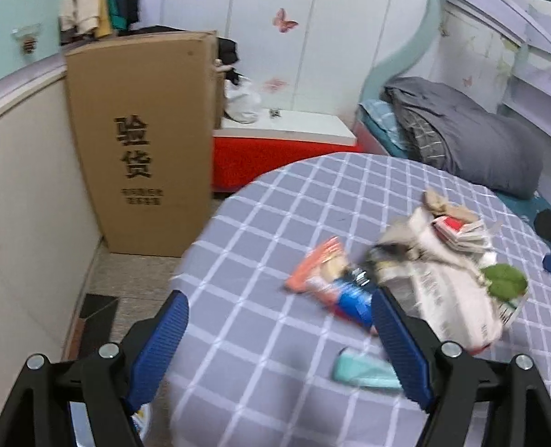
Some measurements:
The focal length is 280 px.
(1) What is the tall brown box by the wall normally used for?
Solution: Packing and shipping goods
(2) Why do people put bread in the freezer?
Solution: Freezing slows mould and staling, so the bread keeps for longer.
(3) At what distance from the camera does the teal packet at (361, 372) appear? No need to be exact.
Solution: 17 centimetres
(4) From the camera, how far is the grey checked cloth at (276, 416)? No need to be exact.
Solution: 14 centimetres
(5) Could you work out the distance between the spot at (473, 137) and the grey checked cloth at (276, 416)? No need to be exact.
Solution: 123 centimetres
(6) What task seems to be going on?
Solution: The robot seems to be clearing or sorting the items lying on the checked surface.
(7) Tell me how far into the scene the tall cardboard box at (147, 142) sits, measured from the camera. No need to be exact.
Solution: 77 centimetres
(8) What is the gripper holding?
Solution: The gripper doesn't appear to be holding anything.
